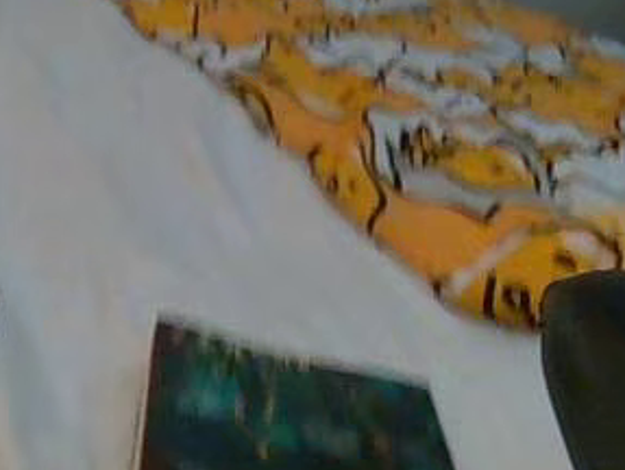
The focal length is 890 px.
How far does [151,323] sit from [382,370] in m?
0.122

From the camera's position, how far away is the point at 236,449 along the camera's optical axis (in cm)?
37.4

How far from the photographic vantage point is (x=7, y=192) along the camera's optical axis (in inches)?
21.52

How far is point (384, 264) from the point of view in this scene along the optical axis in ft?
1.901

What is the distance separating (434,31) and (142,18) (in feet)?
1.355

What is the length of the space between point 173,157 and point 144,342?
239mm

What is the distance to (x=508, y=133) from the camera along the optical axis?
837mm

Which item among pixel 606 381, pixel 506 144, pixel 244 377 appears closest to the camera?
pixel 606 381

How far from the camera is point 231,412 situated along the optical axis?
1.292 feet

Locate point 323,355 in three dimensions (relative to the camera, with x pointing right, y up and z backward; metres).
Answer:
(0.004, -0.063, -0.473)

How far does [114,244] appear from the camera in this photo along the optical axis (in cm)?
52.3

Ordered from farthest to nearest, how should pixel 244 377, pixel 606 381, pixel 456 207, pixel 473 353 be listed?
1. pixel 456 207
2. pixel 473 353
3. pixel 244 377
4. pixel 606 381

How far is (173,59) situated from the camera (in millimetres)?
856

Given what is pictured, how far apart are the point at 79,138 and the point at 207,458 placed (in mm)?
349

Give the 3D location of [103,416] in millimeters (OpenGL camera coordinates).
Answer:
(-92, -80, -387)

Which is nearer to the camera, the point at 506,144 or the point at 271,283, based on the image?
the point at 271,283

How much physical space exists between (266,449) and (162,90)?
0.465 meters

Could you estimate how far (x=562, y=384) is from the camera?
0.105 meters

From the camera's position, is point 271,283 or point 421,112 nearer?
point 271,283

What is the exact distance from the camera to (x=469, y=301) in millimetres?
552

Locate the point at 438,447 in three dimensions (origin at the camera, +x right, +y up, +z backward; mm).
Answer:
(56, -97, -422)

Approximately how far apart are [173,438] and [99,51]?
1.827 ft

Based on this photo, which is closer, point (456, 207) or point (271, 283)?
point (271, 283)
